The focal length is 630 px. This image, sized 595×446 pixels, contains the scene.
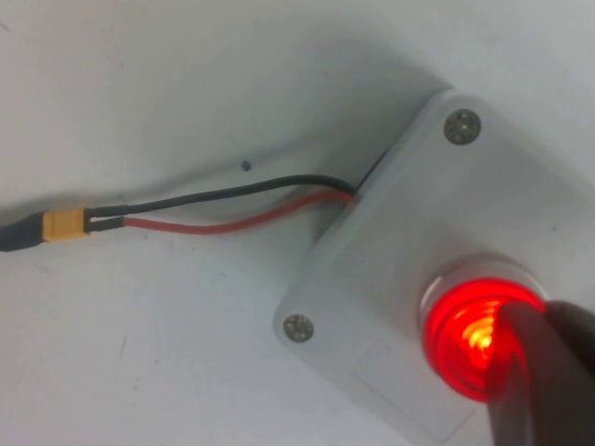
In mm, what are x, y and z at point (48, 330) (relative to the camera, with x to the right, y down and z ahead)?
(-93, 41, 239)

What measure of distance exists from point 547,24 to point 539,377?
0.129m

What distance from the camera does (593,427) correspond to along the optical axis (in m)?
0.080

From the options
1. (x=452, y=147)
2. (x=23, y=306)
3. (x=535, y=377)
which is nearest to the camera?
(x=535, y=377)

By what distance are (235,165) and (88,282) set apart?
0.072 m

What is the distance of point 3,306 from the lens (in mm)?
240

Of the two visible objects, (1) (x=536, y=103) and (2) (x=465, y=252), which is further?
(1) (x=536, y=103)

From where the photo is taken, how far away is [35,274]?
0.769 ft

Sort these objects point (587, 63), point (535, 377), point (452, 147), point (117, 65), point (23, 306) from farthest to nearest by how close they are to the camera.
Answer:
point (23, 306) → point (117, 65) → point (587, 63) → point (452, 147) → point (535, 377)

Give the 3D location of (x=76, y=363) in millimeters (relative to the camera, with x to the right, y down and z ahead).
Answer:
(-83, 53, 241)

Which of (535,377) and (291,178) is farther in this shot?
(291,178)

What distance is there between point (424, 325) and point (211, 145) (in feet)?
0.341

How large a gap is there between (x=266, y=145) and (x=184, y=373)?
91 millimetres

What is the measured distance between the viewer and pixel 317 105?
0.202 meters

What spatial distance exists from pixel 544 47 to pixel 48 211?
170 millimetres

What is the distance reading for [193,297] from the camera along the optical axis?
22.6 centimetres

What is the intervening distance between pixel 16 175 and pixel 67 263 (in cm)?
3.6

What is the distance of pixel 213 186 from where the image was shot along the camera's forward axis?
0.214 meters

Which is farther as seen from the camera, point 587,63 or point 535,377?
point 587,63

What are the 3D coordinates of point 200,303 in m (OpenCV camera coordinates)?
(-0.034, 0.029, 0.226)

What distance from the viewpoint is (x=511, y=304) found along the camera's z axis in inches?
4.39

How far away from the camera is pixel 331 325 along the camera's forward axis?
152mm

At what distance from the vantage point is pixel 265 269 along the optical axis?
0.218 m
